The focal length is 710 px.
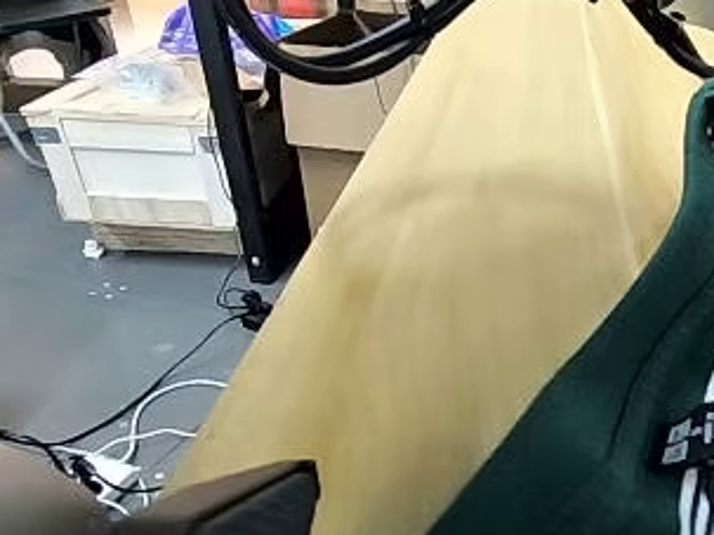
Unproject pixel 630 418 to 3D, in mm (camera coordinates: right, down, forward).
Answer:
(53, 29, 132)

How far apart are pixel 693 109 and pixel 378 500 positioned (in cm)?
15.7

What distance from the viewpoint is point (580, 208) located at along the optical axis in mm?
228

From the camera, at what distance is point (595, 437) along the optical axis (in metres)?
0.126

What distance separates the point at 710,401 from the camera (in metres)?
0.139

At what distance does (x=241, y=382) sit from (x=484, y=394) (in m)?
0.058

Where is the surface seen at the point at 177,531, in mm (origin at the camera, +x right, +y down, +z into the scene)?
(-18, 27, 74)

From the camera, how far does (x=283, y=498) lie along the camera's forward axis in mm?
91

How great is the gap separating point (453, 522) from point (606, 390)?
0.044 meters

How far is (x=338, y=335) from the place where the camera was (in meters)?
0.189

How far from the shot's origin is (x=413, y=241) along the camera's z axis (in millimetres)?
225

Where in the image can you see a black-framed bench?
(225, 90)

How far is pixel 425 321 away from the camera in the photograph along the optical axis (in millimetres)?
188

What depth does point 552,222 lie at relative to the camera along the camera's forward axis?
22.3 centimetres

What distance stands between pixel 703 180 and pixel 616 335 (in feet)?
0.225
